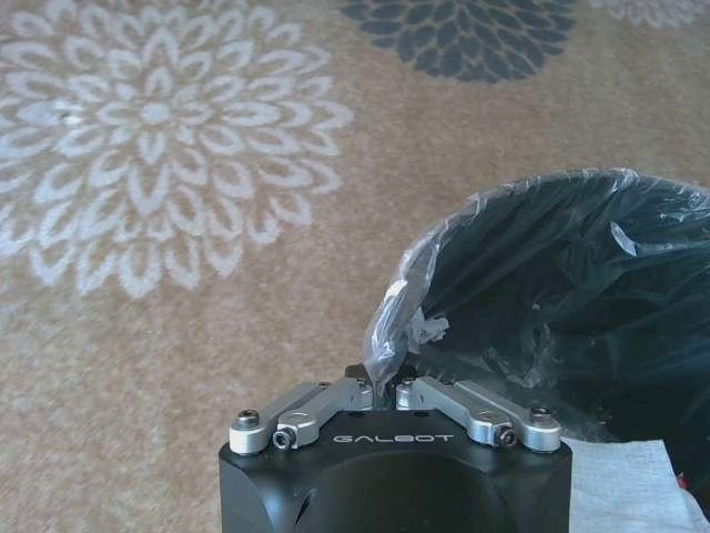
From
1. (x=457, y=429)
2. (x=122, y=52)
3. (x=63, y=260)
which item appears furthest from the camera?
(x=122, y=52)

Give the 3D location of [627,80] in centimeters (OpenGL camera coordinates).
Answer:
(39.1, 27.8, -62.7)

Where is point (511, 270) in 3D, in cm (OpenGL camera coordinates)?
(8.6, 0.1, -24.2)

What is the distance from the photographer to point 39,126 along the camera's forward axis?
0.475 meters

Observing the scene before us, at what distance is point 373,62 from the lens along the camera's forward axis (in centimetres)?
57.3

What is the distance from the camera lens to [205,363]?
411mm

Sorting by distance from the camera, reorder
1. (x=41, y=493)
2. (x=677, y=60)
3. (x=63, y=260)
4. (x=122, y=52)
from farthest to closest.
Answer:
(x=677, y=60) → (x=122, y=52) → (x=63, y=260) → (x=41, y=493)

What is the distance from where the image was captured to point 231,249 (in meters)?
0.455

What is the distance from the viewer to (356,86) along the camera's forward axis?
1.820ft

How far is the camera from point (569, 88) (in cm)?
60.5

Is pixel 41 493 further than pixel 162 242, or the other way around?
pixel 162 242

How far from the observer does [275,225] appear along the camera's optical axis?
0.471 meters

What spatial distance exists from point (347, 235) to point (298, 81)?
219 millimetres

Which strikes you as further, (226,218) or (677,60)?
(677,60)

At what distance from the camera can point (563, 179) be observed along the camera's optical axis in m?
0.210

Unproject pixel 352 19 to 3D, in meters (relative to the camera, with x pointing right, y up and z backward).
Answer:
(-0.007, 0.347, -0.595)

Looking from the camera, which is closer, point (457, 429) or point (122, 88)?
point (457, 429)

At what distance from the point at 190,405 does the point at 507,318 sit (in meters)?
0.291

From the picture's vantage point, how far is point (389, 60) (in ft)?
1.898

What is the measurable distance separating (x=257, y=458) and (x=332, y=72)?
0.535m

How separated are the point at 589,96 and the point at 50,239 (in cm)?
68.8

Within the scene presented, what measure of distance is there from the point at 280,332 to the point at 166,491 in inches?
6.53

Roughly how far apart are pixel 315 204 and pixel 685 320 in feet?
1.151
